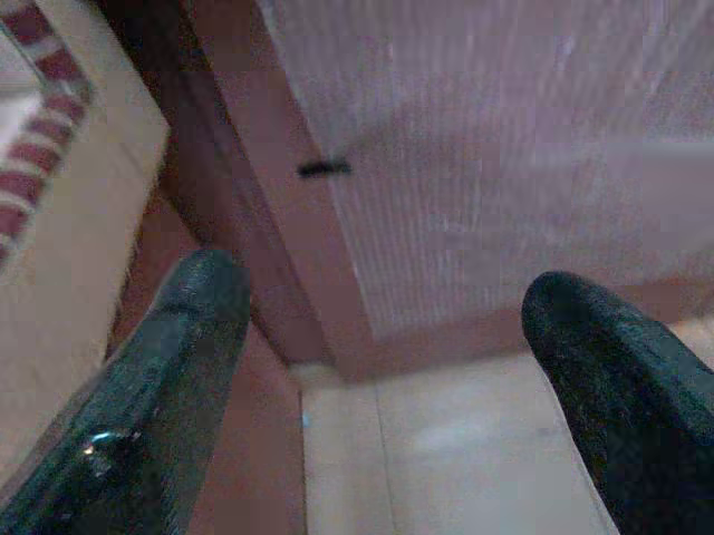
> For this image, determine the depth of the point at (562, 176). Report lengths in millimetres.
The camera is 444 mm from the point at (562, 176).
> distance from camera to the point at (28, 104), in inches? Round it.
It's about 9 in away.
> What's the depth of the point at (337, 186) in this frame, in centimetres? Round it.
43 cm, roughly.
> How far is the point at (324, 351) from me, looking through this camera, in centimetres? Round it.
Looks like 74 cm.
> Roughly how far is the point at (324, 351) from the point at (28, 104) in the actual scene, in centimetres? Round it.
About 57 cm apart.
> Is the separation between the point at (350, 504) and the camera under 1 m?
Yes.
